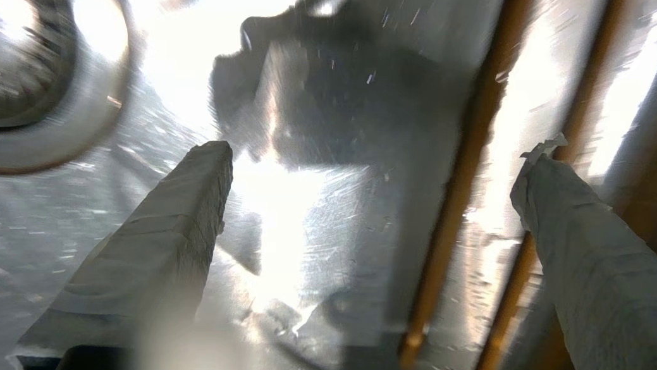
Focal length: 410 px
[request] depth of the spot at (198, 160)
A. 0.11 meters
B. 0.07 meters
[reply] A
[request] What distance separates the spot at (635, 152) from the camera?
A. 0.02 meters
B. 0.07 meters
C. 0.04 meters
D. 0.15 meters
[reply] D
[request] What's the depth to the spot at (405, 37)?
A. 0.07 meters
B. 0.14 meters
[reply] B
